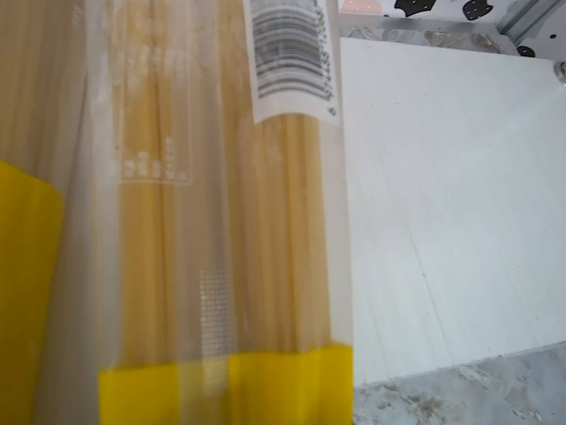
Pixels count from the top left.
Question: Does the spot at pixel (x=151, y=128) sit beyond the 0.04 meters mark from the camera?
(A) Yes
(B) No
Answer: (A)

